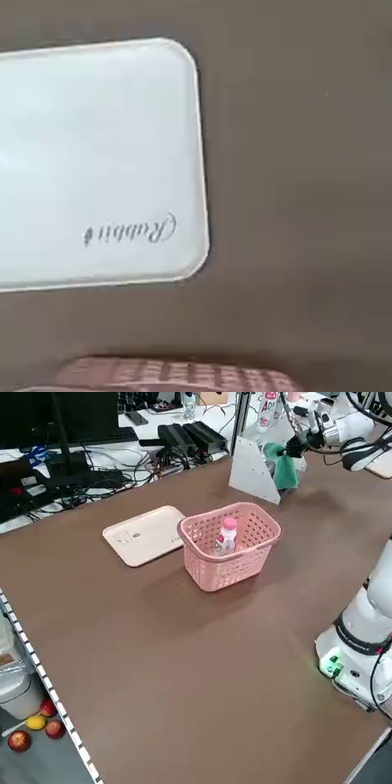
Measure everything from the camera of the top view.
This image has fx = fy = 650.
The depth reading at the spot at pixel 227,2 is 60.2 centimetres.
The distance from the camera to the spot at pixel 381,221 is 60.8 centimetres.
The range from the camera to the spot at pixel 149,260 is 60.8 centimetres.
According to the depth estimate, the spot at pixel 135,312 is 61.1 centimetres from the camera.
